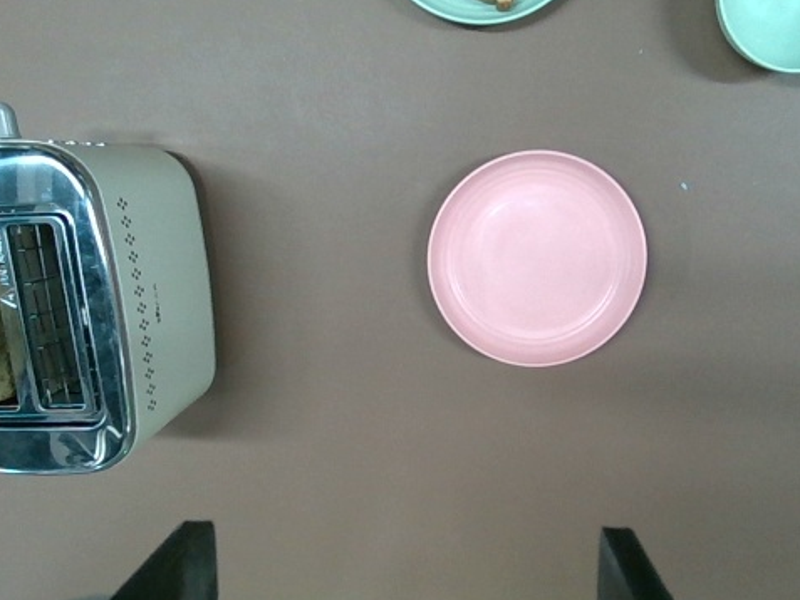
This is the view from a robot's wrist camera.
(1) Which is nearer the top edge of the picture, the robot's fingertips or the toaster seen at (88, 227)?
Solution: The toaster seen at (88, 227)
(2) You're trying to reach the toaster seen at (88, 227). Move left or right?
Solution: Left
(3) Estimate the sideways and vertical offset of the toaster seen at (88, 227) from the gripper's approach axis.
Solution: Left by 24.6 cm, up by 10.0 cm
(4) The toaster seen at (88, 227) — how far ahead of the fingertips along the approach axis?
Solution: 30.2 cm
